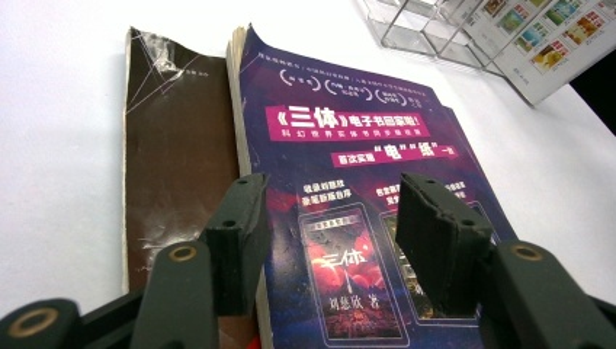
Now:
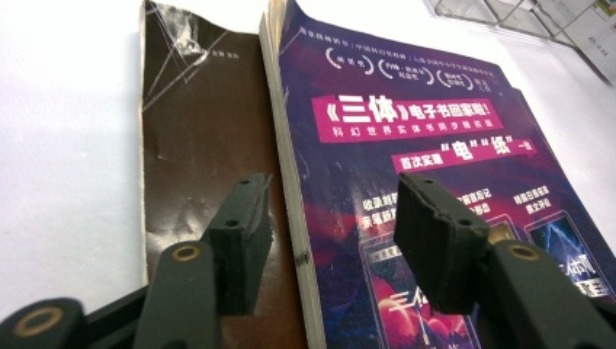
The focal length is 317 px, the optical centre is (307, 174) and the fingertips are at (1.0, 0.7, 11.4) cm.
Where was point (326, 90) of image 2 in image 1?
[278, 102]
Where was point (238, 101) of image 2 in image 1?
[207, 109]
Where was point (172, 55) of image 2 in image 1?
[152, 72]
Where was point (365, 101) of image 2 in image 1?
[311, 111]
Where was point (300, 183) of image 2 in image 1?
[251, 169]
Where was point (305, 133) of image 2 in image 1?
[258, 132]
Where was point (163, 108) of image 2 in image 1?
[143, 112]
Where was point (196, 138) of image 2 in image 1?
[170, 137]
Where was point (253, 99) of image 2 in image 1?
[219, 109]
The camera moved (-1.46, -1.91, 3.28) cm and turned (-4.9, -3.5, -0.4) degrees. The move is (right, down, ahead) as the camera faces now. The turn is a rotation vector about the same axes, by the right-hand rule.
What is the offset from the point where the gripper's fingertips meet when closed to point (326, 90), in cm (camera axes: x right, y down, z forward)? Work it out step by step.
In image 1: (278, 102)
Lens distortion: small
Corrected for the turn = (278, 102) rotated by (4.9, 3.5, 0.4) degrees = (298, 73)
Disparity in x = 298 - 326 = -28 px
Pixels from centre = 298 - 307 = -9 px
Depth = (focal length * move right - pixels from centre * move ahead) / disparity = (317 * (-1.46) - (-9) * 3.28) / (-28) = (-462.82 - (-29.52)) / (-28) = -433.3 / (-28) = 15.5 cm
Right of the camera = (x - centre x) * depth / focal length = (326 - 307) * 15.5 / 317 = 0.9 cm
Down from the camera = (y - centre y) * depth / focal length = (90 - 174) * 15.5 / 317 = -4.1 cm
From the fingertips = (right, down, depth) - fingertips = (0.9, -4.1, 15.5) - (1.0, 0.7, 11.4) = (-0.1, -4.8, 4.1) cm
Between the fingers? no
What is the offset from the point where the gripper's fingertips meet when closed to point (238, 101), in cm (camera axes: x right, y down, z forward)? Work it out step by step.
In image 1: (207, 109)
Lens distortion: small
Corrected for the turn = (207, 109) rotated by (4.9, 3.5, 0.4) degrees = (227, 81)
Disparity in y = 81 - 101 = -20 px
Pixels from centre = 81 - 174 = -93 px
Depth = (focal length * move down - pixels from centre * move ahead) / disparity = (317 * (-1.91) - (-93) * 3.28) / (-20) = (-605.47 - (-305.04)) / (-20) = -300.43 / (-20) = 15.0 cm
Right of the camera = (x - centre x) * depth / focal length = (238 - 307) * 15.0 / 317 = -3.3 cm
Down from the camera = (y - centre y) * depth / focal length = (101 - 174) * 15.0 / 317 = -3.5 cm
From the fingertips = (right, down, depth) - fingertips = (-3.3, -3.5, 15.0) - (1.0, 0.7, 11.4) = (-4.3, -4.2, 3.6) cm
Between the fingers? no
